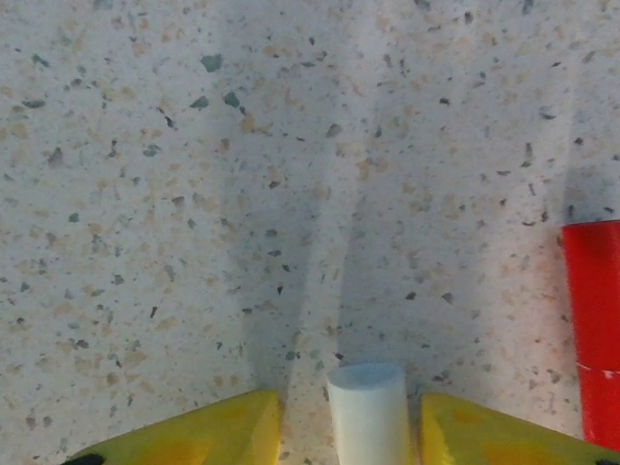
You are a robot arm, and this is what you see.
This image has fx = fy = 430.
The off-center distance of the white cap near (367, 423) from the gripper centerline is 0.004 m to the right.
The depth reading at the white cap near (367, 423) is 0.083 m.
